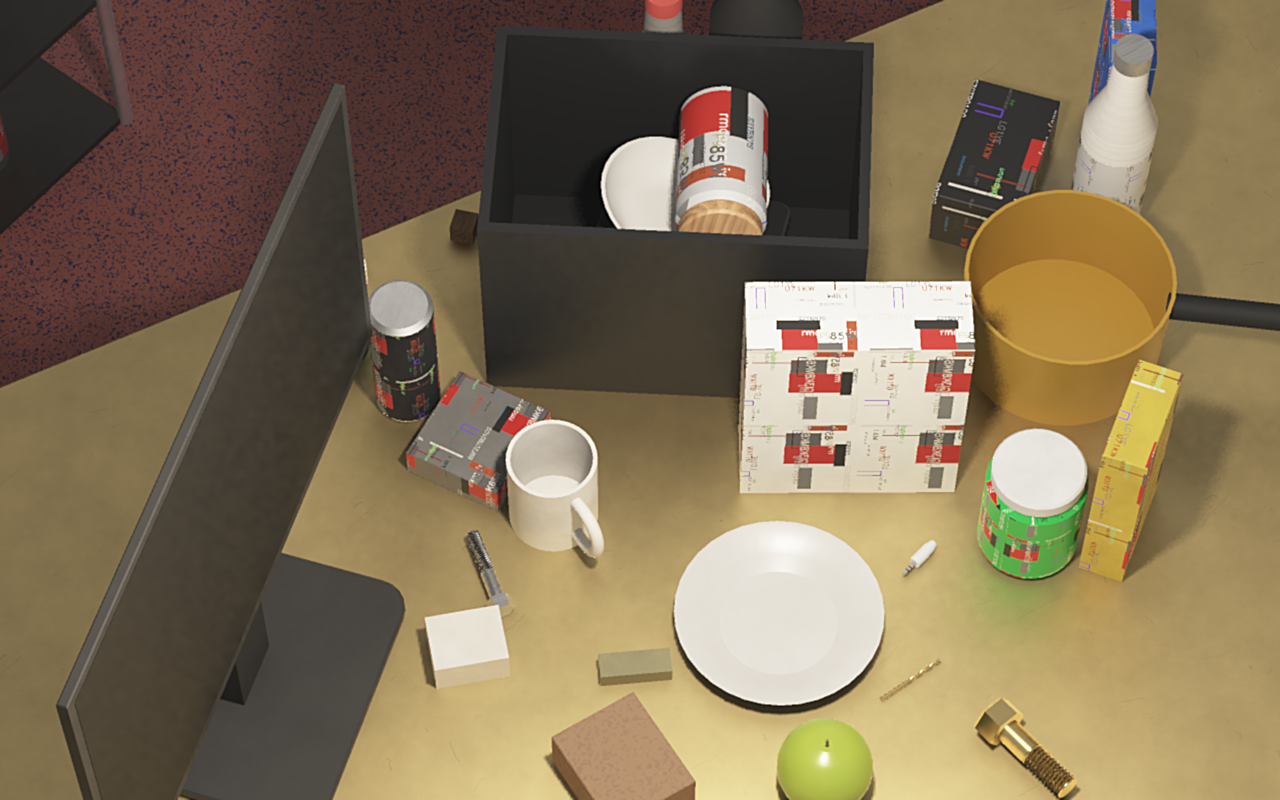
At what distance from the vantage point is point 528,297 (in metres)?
2.813

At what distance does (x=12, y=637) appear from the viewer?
9.184ft

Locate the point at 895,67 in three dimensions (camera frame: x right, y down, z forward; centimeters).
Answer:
(22.2, -28.9, 310.3)

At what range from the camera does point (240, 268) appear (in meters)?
4.058

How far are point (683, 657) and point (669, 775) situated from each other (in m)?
0.130

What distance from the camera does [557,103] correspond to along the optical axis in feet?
9.565

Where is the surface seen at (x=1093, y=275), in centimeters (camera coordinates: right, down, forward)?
(37.8, -10.4, 298.0)

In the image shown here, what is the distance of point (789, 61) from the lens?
112.26 inches

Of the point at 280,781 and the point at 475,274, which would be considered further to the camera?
the point at 475,274

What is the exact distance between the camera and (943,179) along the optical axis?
2960 millimetres

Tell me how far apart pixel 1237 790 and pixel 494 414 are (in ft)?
2.156

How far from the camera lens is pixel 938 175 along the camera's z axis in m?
3.041

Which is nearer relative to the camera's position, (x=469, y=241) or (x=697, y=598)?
(x=697, y=598)

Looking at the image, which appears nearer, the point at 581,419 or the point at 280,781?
the point at 280,781

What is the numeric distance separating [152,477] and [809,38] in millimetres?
1562

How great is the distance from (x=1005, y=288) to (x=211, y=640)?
0.778 metres

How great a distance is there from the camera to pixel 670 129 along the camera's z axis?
9.634 feet
